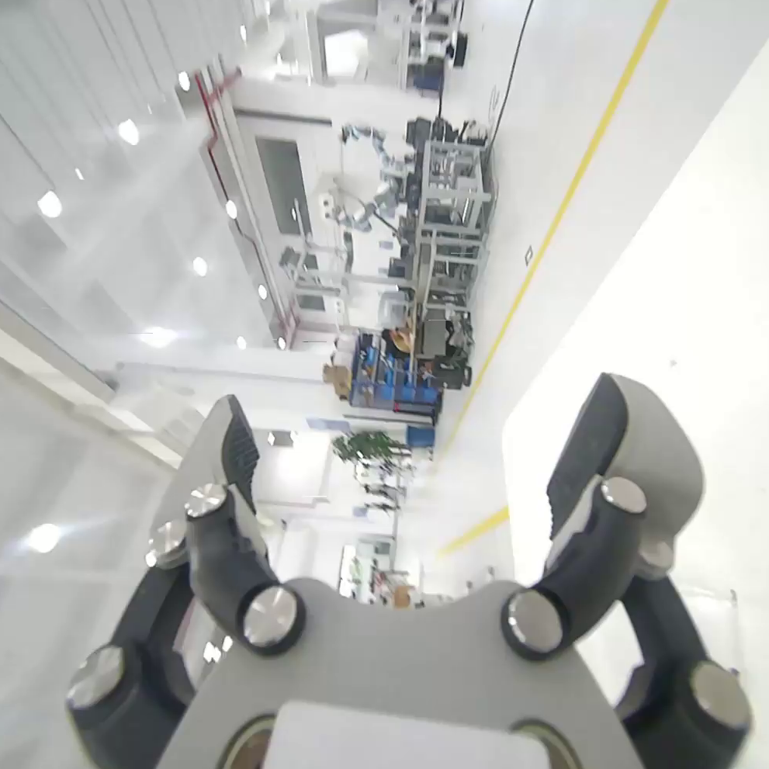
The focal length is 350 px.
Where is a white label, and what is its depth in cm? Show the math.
Position in the image: (330, 756)
Edges: (267, 755), (547, 755)
Apparent span = 547 - 267 = 280 px
Actual span: about 3.5 cm
Depth = focal length * actual span / apparent span = 350 * 3.5 / 280 = 4.4 cm
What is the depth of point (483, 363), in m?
3.576
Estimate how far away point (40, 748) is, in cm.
353.9
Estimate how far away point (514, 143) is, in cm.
321.8
